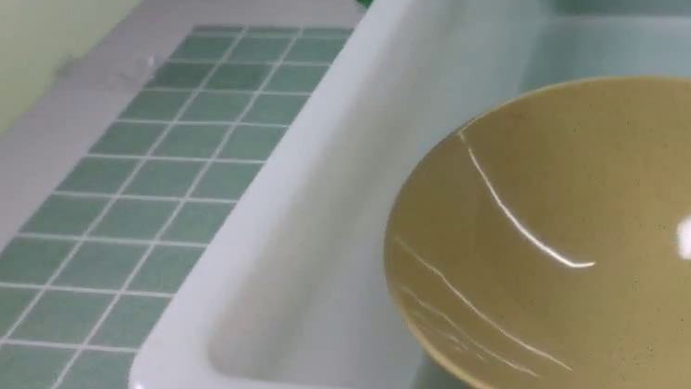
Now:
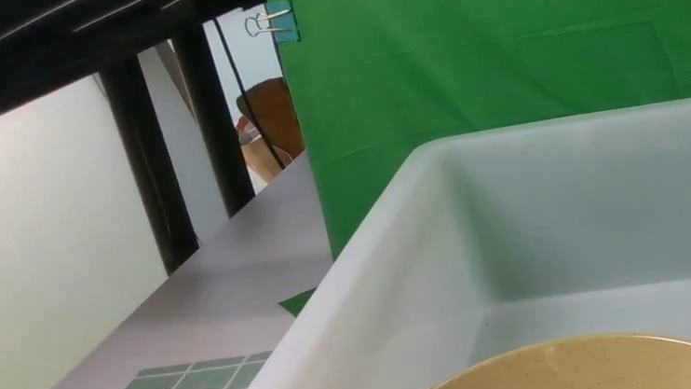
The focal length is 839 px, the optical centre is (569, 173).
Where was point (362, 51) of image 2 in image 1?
out of view
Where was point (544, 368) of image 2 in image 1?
[608, 101]
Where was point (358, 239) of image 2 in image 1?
out of view
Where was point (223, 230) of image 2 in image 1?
out of view
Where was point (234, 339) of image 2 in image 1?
[287, 7]
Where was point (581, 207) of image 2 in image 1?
out of view
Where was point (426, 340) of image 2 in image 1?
[487, 48]
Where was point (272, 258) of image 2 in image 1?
out of view
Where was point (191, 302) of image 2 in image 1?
out of view
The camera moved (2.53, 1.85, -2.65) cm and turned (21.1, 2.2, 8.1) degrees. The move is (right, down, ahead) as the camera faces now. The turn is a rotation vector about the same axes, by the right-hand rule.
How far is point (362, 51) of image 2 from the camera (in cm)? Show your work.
Match in image 1: out of view, so can't triangulate
Depth ≈ 72.2 cm
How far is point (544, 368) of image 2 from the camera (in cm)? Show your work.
Match in image 1: (608, 101)
Lens distortion: small
Without the rotation = (608, 101) rotated by (-21.1, -2.2, -8.1) degrees = (588, 413)
Disparity in y = 413 - 368 = 45 px
Pixels from centre = 413 - 173 = 240 px
Depth = (focal length * move down - pixels from centre * move ahead) / disparity = (839 * 1.85 - 240 * (-2.65)) / 45 = (1552.15 - (-636)) / 45 = 2188.15 / 45 = 48.6 cm
